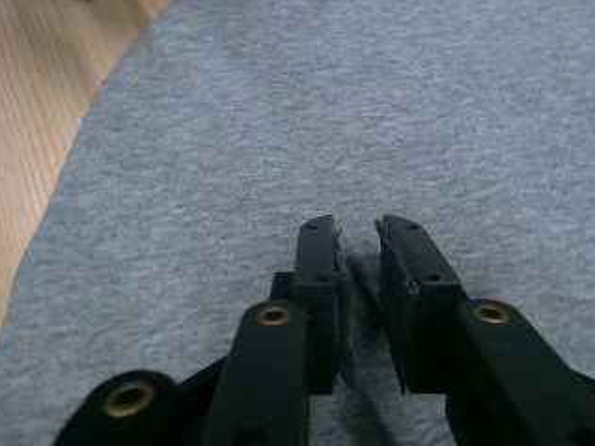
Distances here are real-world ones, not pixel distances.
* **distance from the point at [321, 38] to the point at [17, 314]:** 0.126 m
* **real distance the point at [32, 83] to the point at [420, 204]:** 0.142 m
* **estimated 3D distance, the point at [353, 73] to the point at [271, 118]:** 0.036 m
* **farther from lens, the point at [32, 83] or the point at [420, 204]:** the point at [32, 83]
